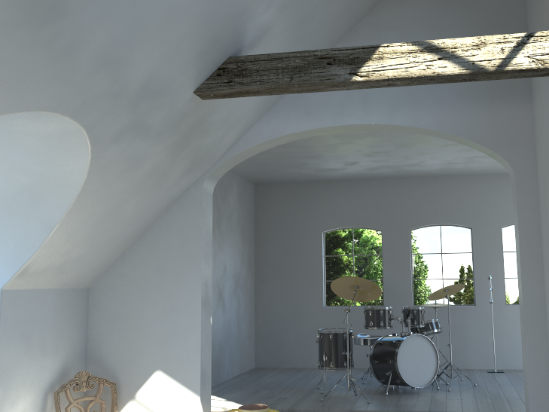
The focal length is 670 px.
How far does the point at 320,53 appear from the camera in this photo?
14.1ft

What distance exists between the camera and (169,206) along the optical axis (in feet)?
18.9

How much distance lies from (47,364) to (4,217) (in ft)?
4.20

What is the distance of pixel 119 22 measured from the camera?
134 inches

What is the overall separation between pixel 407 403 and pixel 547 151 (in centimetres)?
376

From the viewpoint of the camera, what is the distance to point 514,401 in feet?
23.6

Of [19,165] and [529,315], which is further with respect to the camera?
[529,315]

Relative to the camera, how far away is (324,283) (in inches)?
420

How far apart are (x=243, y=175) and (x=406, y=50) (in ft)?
20.1

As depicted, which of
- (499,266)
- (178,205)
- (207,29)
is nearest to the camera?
(207,29)

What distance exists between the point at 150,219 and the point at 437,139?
364 cm

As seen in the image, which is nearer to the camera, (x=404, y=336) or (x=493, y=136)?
(x=493, y=136)

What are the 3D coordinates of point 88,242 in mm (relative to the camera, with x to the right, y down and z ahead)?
(-1405, 271, 5177)

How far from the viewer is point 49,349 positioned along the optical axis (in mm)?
5310

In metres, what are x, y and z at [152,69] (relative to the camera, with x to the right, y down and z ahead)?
(-0.71, -0.80, 3.95)

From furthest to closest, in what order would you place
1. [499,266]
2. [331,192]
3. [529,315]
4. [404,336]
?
[331,192]
[499,266]
[404,336]
[529,315]

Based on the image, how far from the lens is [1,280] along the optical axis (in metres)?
4.78

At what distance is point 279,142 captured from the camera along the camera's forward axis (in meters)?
5.81

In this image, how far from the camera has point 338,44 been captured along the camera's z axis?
18.3ft

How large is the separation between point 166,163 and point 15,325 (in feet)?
5.12

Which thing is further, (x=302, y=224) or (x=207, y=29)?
(x=302, y=224)

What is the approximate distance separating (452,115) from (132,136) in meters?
2.53

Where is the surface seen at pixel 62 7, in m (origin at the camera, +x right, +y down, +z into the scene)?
(-0.95, -0.90, 3.04)
